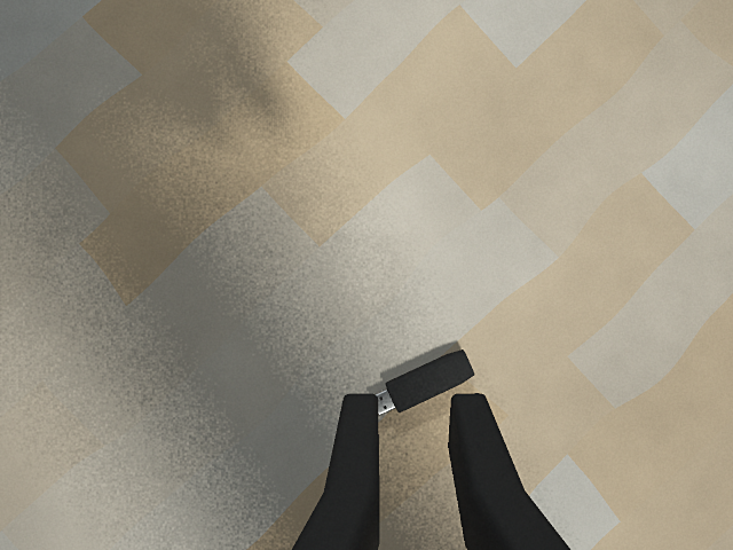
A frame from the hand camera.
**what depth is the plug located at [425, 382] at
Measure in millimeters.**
approximately 217 mm

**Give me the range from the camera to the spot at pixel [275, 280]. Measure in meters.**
approximately 0.220 m

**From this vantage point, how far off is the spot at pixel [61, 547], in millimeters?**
approximately 212 mm

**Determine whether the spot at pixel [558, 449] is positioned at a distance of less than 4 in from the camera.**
nope

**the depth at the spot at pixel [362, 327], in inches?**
approximately 8.7 in

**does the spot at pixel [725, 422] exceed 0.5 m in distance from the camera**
nope

